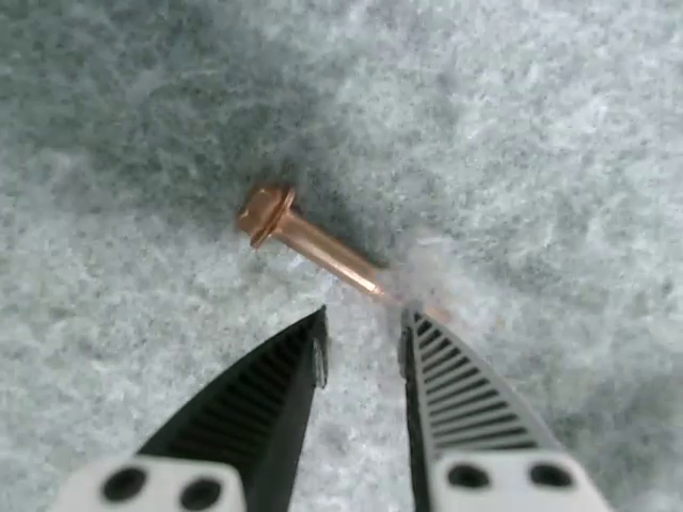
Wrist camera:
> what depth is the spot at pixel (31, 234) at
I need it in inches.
5.4 inches
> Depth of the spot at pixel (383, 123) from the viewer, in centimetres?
15.0 centimetres
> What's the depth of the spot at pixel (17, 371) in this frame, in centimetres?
14.2 centimetres
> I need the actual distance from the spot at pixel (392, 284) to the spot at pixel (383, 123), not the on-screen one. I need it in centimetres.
5.2 centimetres
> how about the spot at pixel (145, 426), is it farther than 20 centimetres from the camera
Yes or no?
No
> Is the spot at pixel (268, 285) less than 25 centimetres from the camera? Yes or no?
Yes
